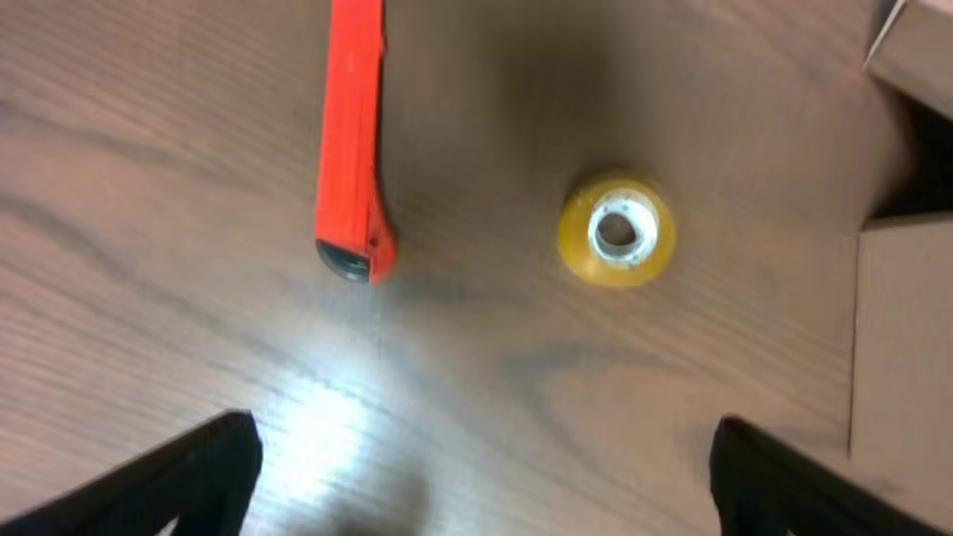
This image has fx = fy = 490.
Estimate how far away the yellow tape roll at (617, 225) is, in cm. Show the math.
Physical span: about 5.8 cm
Edges: (573, 273), (658, 195)
Apparent span = sqrt((658 - 573)^2 + (273 - 195)^2) = 115 px
Depth = focal length * physical span / apparent span = 490 * 5.8 / 115 = 24.7 cm
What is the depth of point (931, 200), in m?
0.286
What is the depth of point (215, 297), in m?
0.233
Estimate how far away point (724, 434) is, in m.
0.090
